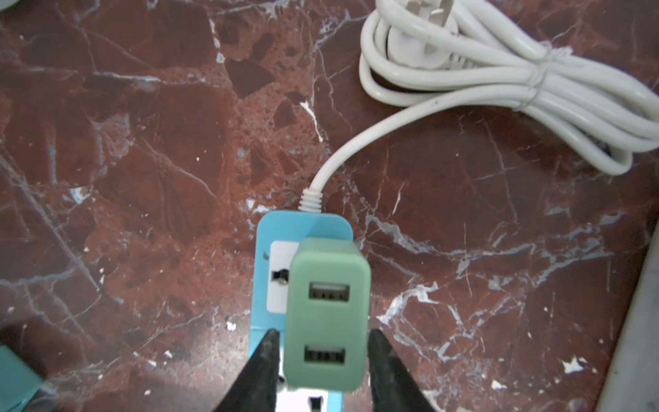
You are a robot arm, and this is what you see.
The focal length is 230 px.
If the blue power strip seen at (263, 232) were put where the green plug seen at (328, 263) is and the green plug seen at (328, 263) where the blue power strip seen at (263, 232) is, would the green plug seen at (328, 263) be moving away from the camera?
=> yes
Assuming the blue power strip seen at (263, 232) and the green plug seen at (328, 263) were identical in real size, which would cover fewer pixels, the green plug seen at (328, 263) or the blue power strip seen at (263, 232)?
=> the blue power strip
